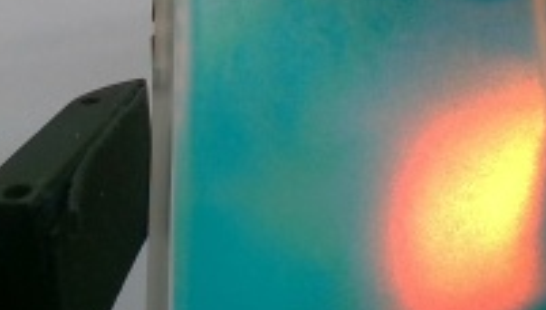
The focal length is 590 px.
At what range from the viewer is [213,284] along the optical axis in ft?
0.281

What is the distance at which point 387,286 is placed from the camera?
0.082m

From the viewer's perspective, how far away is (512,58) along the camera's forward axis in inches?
3.34

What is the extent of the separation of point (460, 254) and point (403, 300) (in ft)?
0.034

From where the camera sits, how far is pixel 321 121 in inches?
3.45

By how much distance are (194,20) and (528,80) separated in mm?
52

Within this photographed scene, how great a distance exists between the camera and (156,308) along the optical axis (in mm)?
87

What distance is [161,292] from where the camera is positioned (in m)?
0.087

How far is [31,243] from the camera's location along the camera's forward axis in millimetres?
67

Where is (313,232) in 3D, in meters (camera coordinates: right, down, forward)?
(0.006, 0.011, 0.085)

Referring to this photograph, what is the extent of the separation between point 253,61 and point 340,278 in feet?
0.114

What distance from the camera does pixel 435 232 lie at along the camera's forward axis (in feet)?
0.272

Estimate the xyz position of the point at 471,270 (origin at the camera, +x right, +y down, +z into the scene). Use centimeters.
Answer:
(2.8, 1.6, 8.1)
